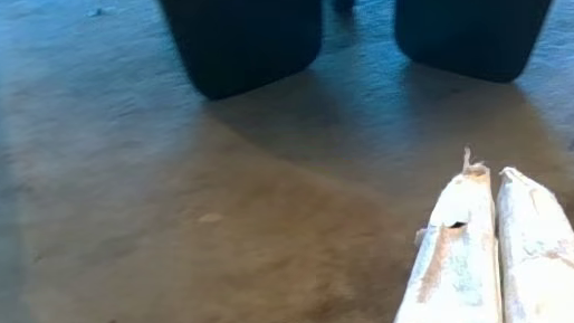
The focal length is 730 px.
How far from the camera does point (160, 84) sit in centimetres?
128.8

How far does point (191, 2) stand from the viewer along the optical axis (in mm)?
1102

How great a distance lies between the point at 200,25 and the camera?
113.1 centimetres

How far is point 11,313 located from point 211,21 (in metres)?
0.494

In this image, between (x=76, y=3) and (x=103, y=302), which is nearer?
(x=103, y=302)

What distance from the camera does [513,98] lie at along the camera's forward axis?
121.8 cm

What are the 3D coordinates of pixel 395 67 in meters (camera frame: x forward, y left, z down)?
(1.299, -0.198, -0.167)

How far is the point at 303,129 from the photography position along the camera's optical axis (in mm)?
1179

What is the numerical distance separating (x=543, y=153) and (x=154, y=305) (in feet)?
2.060

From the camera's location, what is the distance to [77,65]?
1.337 m

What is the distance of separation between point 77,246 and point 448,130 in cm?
58.0

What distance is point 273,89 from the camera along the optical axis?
1.265 metres

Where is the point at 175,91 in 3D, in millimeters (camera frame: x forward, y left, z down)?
(1270, 177, -114)

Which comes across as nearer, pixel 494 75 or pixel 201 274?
pixel 201 274

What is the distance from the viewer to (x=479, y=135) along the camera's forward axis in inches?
45.23

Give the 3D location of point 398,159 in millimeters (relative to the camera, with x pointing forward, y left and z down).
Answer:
(1112, -174, -3)

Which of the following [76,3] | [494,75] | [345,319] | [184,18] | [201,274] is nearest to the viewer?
[345,319]

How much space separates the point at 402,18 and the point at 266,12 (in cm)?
24.8

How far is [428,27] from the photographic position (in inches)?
49.28

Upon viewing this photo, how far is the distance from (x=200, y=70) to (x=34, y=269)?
0.394m

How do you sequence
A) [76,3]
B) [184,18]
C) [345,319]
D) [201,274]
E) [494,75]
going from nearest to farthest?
[345,319], [201,274], [184,18], [494,75], [76,3]

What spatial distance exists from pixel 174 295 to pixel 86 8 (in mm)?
746

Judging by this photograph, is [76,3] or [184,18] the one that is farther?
[76,3]
